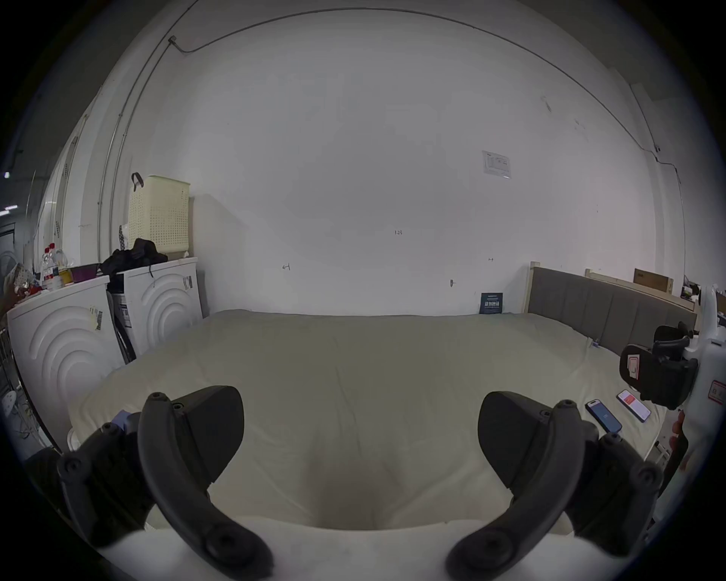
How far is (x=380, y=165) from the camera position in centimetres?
108.2

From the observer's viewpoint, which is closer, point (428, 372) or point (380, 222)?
point (428, 372)

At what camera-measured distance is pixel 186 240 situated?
107.1cm

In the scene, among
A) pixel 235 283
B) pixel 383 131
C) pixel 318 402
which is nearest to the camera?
pixel 318 402

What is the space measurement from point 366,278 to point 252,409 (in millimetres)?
916

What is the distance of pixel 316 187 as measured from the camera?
43.59 inches

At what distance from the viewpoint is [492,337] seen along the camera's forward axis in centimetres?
85.6

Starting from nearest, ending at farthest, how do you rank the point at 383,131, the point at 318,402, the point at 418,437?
the point at 418,437 < the point at 318,402 < the point at 383,131

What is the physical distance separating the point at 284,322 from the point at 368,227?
0.684m

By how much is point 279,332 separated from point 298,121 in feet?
4.014

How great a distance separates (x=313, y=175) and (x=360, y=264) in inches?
23.11

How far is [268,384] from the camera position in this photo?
21.24 inches

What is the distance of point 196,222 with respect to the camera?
3.700ft

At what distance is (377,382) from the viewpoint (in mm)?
583

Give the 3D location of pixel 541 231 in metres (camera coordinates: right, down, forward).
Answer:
(1.276, -0.433, 1.155)

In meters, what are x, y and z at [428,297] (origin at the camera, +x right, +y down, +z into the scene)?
(0.389, 0.036, 1.246)

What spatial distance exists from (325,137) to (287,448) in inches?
55.25

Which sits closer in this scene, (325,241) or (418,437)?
(418,437)

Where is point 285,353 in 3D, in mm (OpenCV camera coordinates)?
(-285, 226, 729)

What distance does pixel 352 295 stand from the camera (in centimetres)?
123.8

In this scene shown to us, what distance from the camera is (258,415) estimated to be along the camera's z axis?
1.355ft

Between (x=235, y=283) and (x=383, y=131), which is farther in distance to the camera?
(x=235, y=283)

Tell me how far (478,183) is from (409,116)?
23.38 inches
